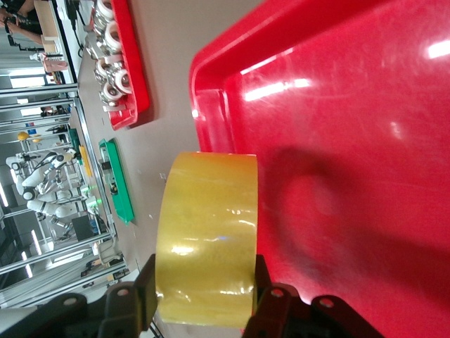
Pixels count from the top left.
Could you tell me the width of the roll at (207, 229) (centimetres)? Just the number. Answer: 5.0
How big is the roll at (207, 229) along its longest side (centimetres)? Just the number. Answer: 9.5
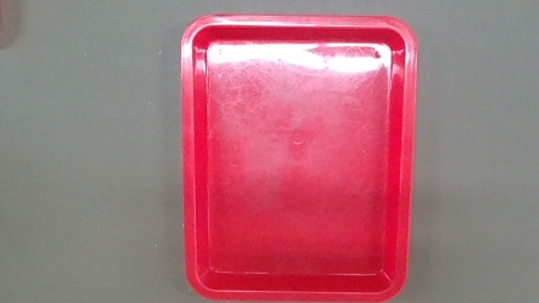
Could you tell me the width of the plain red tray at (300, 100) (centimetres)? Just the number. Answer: 26.2
